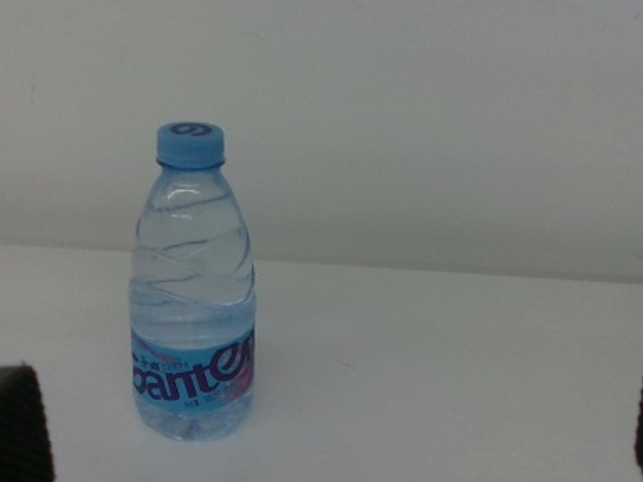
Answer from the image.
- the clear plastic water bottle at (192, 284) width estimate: 0.062 metres
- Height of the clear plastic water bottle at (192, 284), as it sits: 0.164 metres
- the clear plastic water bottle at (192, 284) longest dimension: 0.165 metres
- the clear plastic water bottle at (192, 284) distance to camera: 0.364 metres
